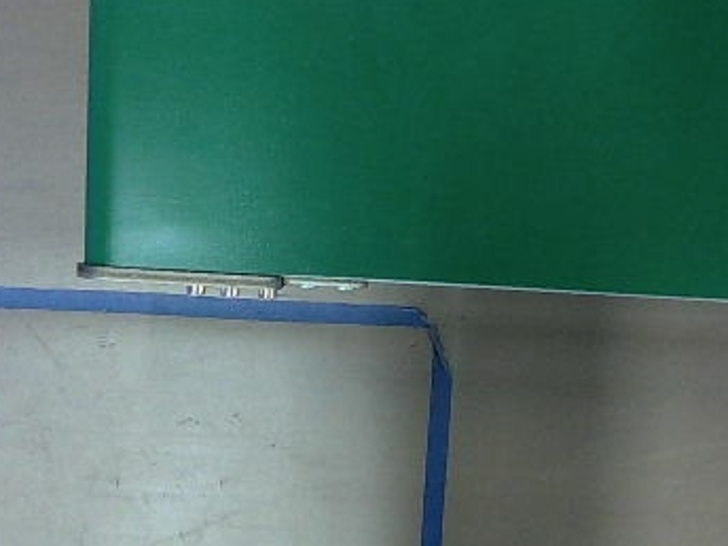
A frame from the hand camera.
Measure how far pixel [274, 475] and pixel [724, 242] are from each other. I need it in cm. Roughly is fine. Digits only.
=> 23
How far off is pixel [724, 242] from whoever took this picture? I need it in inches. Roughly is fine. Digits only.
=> 15
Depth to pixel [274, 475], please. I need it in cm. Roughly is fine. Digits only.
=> 47
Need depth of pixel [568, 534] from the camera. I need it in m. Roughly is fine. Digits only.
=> 0.47
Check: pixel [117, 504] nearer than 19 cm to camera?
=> Nope.
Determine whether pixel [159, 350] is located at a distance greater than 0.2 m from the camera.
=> Yep.
